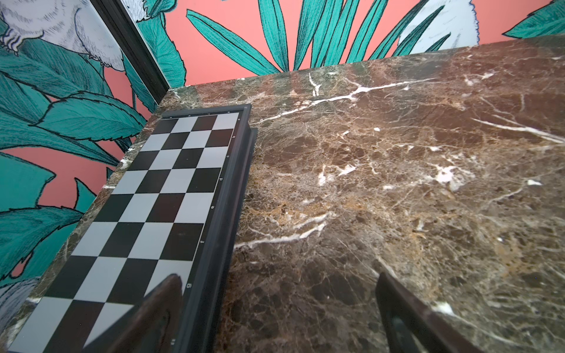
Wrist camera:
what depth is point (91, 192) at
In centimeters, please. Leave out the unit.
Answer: 29.4
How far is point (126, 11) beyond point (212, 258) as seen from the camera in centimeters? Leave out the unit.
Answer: 19.6
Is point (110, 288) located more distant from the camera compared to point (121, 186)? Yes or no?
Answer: no
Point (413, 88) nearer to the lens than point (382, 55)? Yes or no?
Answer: yes
